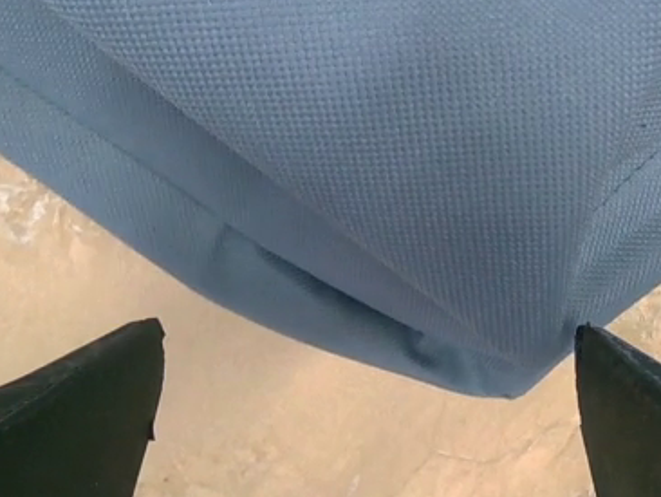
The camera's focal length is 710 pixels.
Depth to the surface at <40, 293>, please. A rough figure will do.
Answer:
26 centimetres
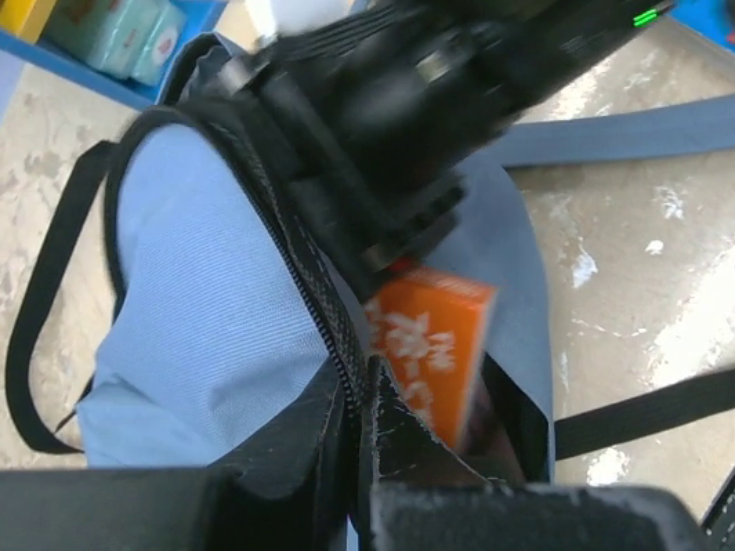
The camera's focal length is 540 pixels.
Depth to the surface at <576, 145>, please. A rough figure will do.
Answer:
36 centimetres
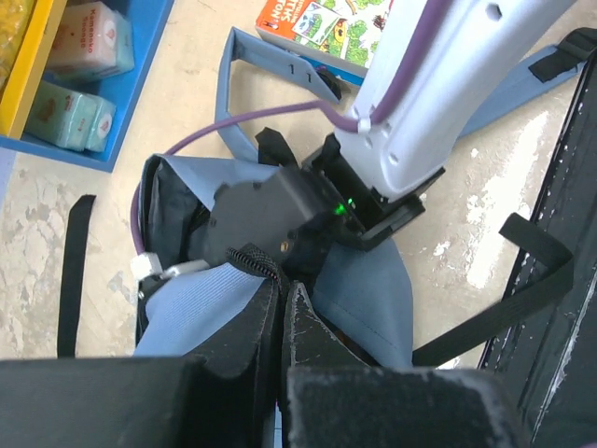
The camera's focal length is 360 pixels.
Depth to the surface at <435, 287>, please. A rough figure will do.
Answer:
39 centimetres
